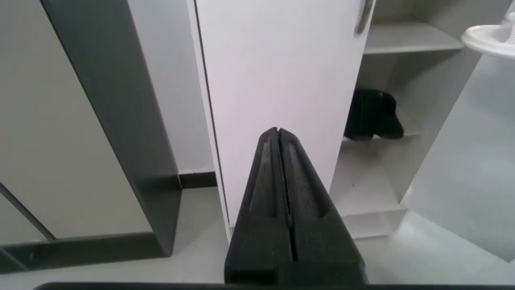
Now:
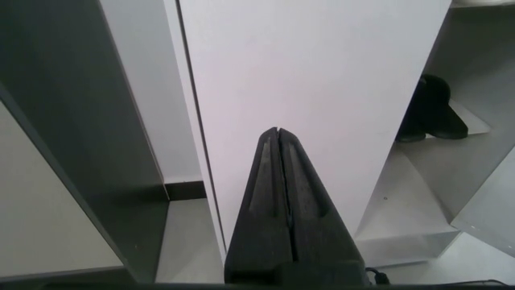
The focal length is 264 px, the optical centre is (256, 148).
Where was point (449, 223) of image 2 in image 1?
[399, 203]
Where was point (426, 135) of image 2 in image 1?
[374, 136]
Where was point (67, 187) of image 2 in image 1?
[123, 169]
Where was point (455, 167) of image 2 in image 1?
[403, 160]
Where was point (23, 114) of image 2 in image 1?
[105, 122]
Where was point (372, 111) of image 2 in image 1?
[325, 120]
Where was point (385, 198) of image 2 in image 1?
[353, 185]
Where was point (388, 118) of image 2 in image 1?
[336, 124]
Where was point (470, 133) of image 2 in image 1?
[406, 134]
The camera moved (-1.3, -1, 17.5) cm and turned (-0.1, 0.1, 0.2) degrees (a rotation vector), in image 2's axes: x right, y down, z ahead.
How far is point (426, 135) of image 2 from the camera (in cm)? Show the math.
Match in image 1: (374, 136)
Lens distortion: small
With the camera's turn undone = (374, 136) rotated by (0.1, -0.1, -0.2) degrees = (373, 135)
Disparity in x = 373 - 426 = -53 px
Pixels from centre = 373 - 256 = 117 px
Depth = (focal length * move right - pixels from centre * move ahead) / disparity = (264 * (-1.3) - 117 * 17.5) / (-53) = (-343.2 - 2047.5) / (-53) = -2390.7 / (-53) = 45.1 cm
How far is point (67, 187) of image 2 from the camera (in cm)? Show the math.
Match in image 1: (123, 169)
Lens distortion: small
With the camera's turn undone = (123, 169) rotated by (0.1, -0.1, -0.2) degrees = (123, 169)
Disparity in x = 123 - 67 = 56 px
Pixels from centre = 123 - 256 = -133 px
Depth = (focal length * move right - pixels from centre * move ahead) / disparity = (264 * (-1.3) - (-133) * 17.5) / 56 = (-343.2 - (-2327.5)) / 56 = 1984.3 / 56 = 35.4 cm
